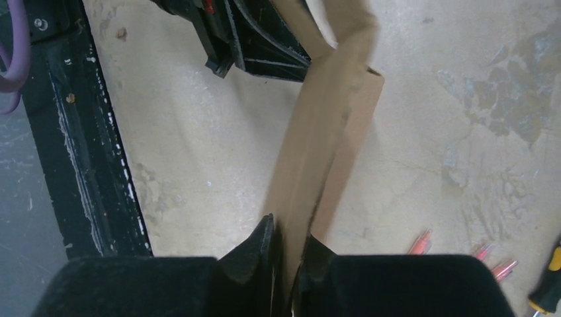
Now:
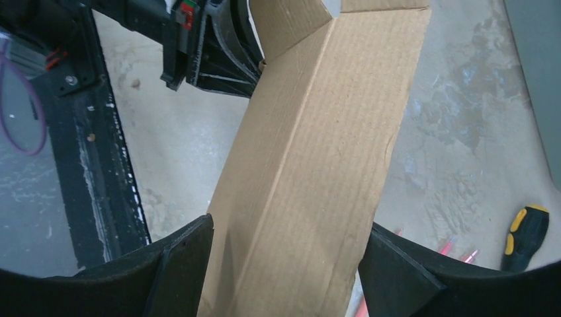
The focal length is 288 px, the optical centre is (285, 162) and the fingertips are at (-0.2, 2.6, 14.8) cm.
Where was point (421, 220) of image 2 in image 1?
[454, 222]
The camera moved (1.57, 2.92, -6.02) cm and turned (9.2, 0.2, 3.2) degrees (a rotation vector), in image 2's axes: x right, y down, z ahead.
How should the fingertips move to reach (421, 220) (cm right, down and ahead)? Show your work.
Match in image 1: (454, 222)
Lens distortion: small
Corrected for the turn = (454, 222) rotated by (-9.2, -0.2, -3.2) degrees = (465, 262)
Parallax in x = 465 − 421 = 44 px
Pixels from centre = 465 − 285 = 180 px
Depth = (focal length × move right − pixels from centre × move ahead) / parallax = (288 × 1.57 − 180 × (-6.02)) / 44 = (452.16 − (-1083.6)) / 44 = 1535.76 / 44 = 34.9 cm
Right of the camera = (x − centre x) × depth / focal length = (421 − 285) × 34.9 / 288 = 16.5 cm
Down from the camera = (y − centre y) × depth / focal length = (220 − 162) × 34.9 / 288 = 7.0 cm
Offset = (right, down, depth) − fingertips = (16.5, 7.0, 34.9) − (-0.2, 2.6, 14.8) = (16.7, 4.4, 20.1) cm
Between the fingers? no
